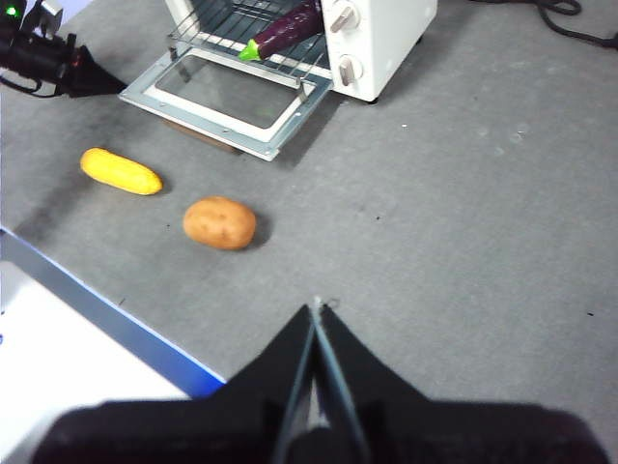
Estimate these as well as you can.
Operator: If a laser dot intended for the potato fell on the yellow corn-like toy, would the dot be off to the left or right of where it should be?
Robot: Left
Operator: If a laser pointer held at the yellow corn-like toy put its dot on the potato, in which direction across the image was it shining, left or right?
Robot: Right
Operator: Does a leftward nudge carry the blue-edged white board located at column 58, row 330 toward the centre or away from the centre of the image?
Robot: Away from the centre
